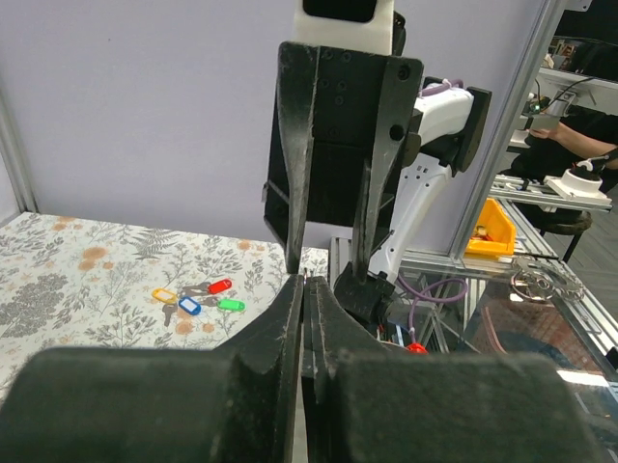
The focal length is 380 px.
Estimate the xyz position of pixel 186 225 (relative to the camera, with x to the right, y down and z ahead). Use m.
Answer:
(-0.302, -0.028, 0.909)

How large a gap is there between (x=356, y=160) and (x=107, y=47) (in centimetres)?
71.9

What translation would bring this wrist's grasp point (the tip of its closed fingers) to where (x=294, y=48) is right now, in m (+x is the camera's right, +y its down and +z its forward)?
(-0.005, -0.116, 0.045)

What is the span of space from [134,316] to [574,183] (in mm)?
1391

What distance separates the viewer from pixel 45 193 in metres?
0.89

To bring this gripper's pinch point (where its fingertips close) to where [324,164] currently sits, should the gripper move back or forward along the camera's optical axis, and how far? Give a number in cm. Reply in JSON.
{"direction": "forward", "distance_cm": 7.5}

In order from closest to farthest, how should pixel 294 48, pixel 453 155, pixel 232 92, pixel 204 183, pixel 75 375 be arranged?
pixel 75 375
pixel 294 48
pixel 453 155
pixel 232 92
pixel 204 183

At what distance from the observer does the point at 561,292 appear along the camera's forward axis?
32.57 inches

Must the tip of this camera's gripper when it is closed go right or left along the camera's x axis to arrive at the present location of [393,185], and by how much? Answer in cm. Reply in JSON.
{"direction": "right", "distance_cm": 5.2}

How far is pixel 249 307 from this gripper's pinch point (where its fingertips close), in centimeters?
55.3

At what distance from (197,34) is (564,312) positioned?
0.92 meters

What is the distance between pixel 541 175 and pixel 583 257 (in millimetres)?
1742

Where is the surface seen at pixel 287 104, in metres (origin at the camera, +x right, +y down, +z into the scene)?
(-0.012, -0.069, 0.194)

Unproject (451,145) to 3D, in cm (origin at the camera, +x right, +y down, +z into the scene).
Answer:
(20.1, -13.1, 53.7)

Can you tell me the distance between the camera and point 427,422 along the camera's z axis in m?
0.03

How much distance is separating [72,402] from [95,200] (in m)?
0.99

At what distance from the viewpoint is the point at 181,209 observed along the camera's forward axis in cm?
89.0

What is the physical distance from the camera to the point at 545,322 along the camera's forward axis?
0.74m

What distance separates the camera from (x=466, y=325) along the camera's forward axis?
0.71m

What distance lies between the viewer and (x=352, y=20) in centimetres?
20.5

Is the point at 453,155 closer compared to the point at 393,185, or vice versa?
the point at 393,185

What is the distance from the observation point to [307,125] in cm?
19.2

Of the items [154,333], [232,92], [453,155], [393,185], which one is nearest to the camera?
[393,185]

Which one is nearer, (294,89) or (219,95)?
(294,89)

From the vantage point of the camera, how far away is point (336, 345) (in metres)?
0.08

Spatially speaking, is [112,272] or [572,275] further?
[572,275]

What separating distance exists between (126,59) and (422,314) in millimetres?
757
